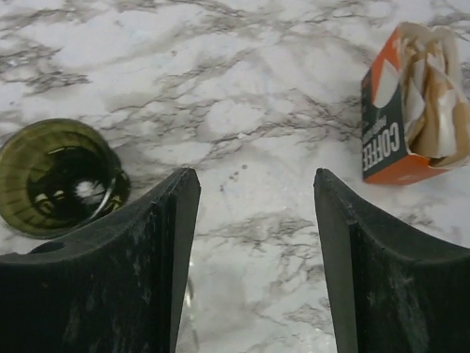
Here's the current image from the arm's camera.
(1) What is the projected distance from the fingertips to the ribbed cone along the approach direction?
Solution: 12.6 cm
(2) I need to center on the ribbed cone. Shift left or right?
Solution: Left
